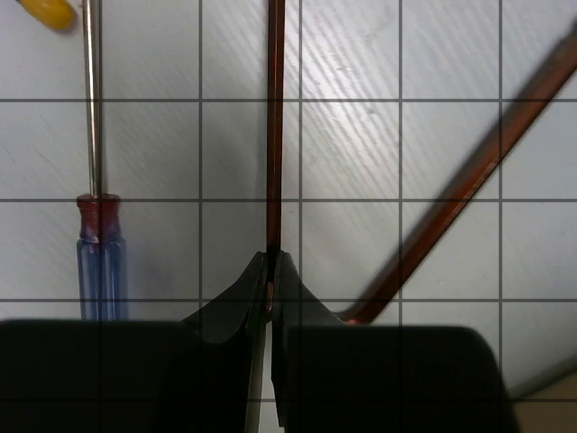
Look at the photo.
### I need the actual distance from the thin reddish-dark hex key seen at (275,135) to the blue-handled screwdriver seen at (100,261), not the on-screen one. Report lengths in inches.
3.6 in.

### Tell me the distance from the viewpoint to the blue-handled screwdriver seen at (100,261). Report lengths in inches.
5.9 in.

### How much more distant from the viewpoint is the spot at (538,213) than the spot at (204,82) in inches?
1.1 in.

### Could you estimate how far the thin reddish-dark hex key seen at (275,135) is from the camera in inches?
5.8 in.

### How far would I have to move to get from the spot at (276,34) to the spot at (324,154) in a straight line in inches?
2.0 in.

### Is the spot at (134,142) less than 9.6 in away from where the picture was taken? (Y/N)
Y.

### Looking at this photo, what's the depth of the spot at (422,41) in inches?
5.5 in.

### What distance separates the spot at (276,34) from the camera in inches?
5.3 in.

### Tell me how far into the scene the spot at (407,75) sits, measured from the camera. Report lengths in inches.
5.7 in.

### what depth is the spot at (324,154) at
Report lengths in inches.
6.0 in.

